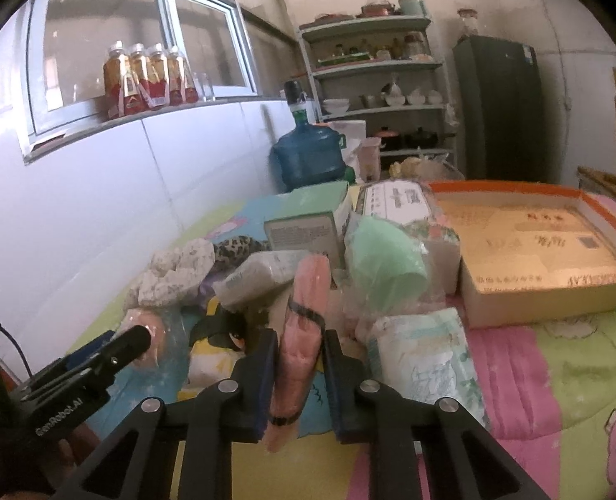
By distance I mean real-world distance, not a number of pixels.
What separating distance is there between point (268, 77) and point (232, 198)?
53.17 inches

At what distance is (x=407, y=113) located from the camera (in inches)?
69.11

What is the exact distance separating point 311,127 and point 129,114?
70.0 cm

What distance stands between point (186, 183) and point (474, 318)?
22.47 inches

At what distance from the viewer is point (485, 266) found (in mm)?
194

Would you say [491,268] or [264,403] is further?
[491,268]

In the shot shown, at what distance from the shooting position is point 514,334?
129 millimetres

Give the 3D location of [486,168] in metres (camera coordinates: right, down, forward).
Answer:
(1.245, -0.593, 1.423)

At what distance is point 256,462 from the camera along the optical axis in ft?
0.343

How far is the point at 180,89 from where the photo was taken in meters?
0.472

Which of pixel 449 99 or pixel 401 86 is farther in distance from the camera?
pixel 401 86

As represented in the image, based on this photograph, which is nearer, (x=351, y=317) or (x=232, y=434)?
(x=232, y=434)

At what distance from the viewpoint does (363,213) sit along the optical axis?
0.689 ft

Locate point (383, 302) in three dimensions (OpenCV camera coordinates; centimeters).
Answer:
(4.1, 2.8, 13.5)

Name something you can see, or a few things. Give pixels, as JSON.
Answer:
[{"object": "orange tray", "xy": [537, 239]}]

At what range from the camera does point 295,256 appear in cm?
18.2

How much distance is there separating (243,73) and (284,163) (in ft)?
1.741

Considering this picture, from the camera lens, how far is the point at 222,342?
15.7 cm
